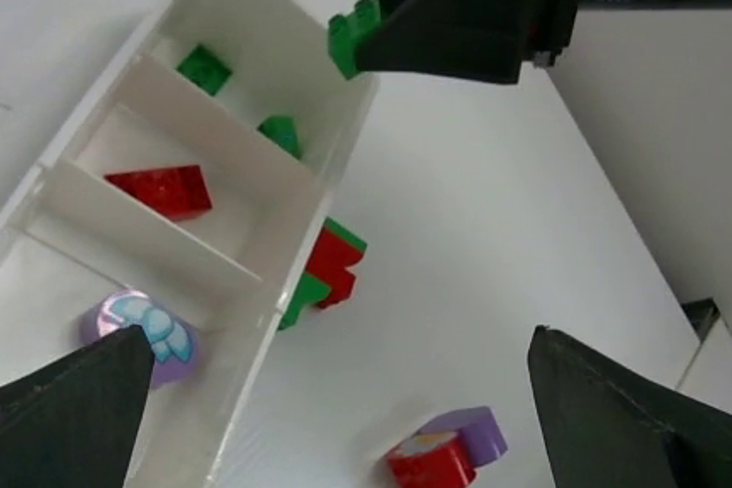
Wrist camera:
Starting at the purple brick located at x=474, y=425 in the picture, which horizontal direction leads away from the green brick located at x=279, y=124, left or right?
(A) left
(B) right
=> B
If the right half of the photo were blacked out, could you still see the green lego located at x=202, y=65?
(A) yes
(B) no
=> A
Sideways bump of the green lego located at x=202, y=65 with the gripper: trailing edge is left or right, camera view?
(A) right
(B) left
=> A
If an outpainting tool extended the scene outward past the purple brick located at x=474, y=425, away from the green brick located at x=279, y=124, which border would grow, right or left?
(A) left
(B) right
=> B
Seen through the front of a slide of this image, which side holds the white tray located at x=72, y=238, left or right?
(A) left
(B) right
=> A
